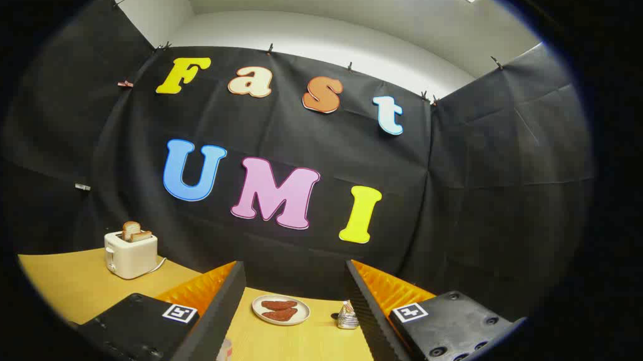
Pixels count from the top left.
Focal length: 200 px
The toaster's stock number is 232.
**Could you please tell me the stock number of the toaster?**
The toaster's stock number is 232.

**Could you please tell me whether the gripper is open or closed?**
It is open.

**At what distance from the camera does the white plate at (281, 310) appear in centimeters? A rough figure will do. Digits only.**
55

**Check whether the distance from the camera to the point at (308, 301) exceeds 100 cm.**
No

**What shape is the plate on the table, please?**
The plate is round.

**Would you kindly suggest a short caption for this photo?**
Gripper facing a toaster and plate

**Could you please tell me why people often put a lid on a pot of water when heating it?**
A lid traps heat, so the water boils sooner.

